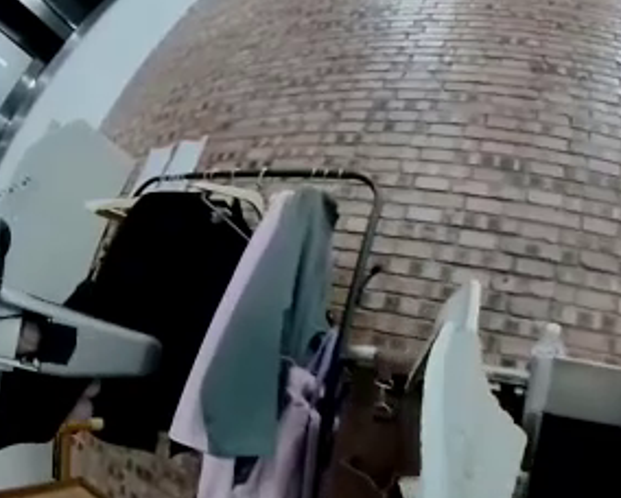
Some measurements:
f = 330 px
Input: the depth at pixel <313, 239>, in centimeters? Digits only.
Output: 75.9
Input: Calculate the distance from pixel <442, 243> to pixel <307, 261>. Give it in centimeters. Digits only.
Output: 45.2
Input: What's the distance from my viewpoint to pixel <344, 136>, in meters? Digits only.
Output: 1.332
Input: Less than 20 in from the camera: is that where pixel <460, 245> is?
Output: no
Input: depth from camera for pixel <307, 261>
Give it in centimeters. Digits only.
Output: 74.5
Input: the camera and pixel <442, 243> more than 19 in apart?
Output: yes
